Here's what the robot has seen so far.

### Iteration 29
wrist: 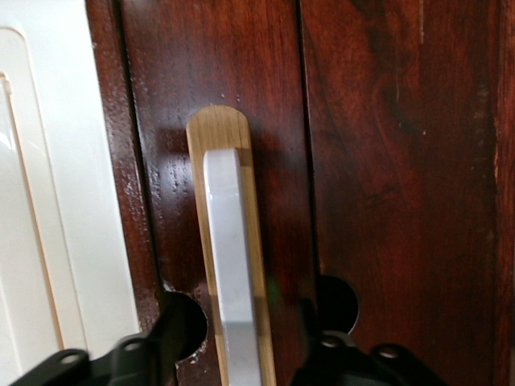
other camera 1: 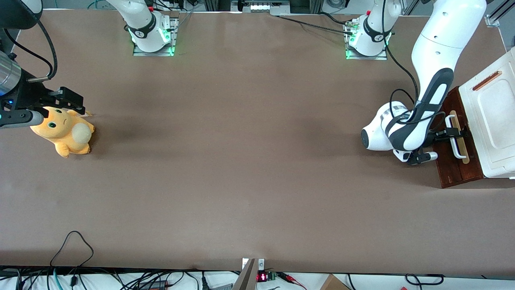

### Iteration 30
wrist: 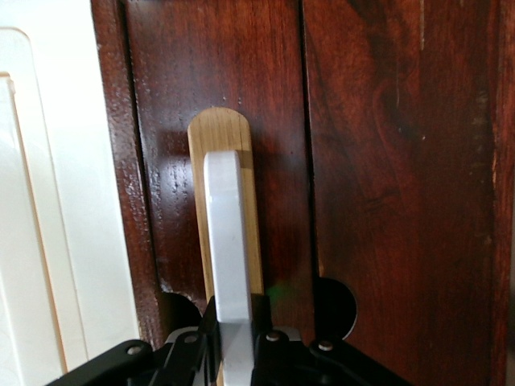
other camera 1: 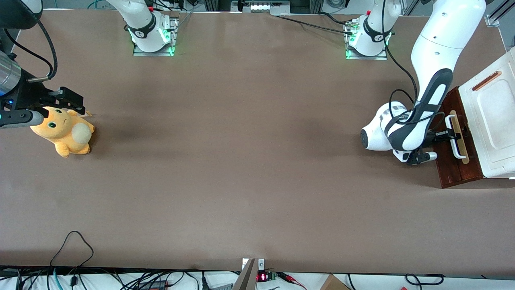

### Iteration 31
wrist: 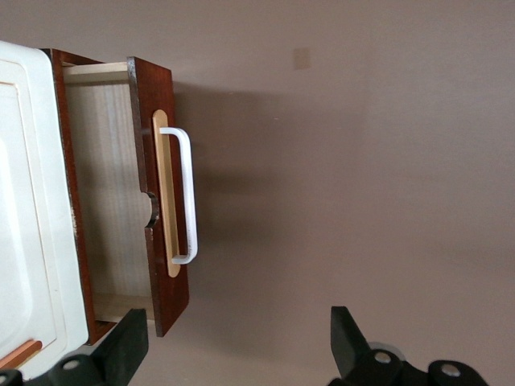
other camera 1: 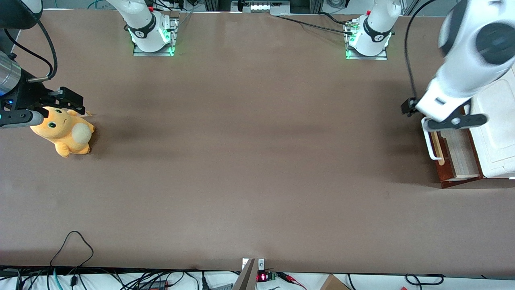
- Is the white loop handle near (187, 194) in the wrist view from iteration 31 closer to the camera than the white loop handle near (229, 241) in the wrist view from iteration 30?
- nope
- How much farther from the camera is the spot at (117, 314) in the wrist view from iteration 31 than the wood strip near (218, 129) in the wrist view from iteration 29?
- 25.9 cm
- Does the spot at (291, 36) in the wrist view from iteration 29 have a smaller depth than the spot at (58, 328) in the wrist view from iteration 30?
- yep
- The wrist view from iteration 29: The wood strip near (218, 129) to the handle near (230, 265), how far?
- around 5.9 cm
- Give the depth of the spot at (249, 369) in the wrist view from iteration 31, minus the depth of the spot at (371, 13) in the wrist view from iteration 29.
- 45.0 cm
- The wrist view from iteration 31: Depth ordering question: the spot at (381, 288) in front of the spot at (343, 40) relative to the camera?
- nope
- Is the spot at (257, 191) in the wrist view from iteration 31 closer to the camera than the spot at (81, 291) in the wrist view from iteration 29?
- nope
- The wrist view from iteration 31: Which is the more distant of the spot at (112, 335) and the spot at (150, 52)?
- the spot at (150, 52)
